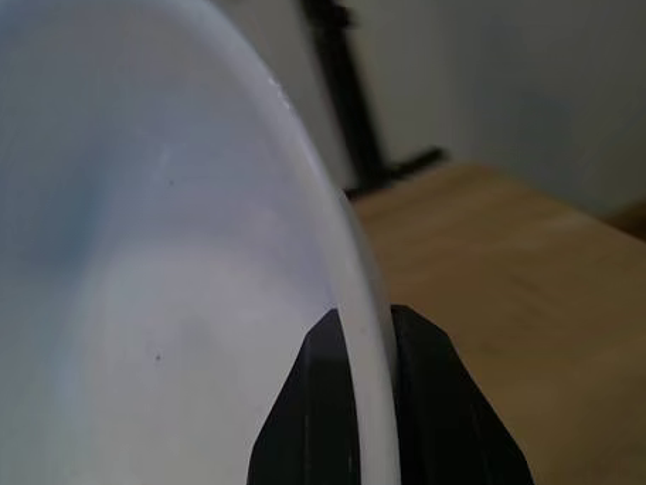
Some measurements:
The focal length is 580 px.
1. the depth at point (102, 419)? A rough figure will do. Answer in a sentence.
Its depth is about 15 centimeters.
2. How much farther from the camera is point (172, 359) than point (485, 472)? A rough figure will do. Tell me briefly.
Roughly 7 centimeters.
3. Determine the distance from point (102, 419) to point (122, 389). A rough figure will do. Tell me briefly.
Best guess: 1 centimeter.
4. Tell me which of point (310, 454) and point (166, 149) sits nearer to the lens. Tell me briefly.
Going with point (310, 454).
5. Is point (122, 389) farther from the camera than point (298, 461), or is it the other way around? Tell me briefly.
Point (122, 389).
